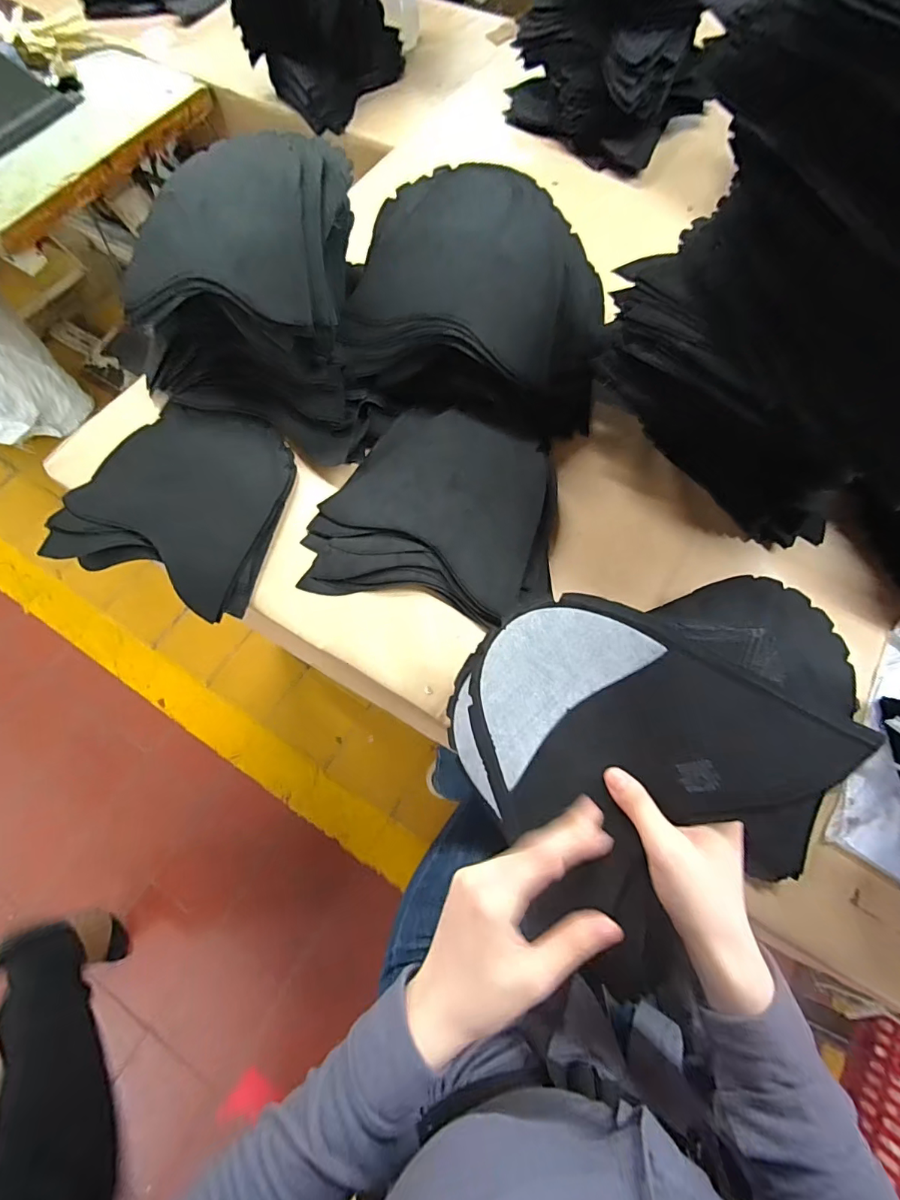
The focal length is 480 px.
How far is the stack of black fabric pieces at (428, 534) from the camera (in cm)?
56.0
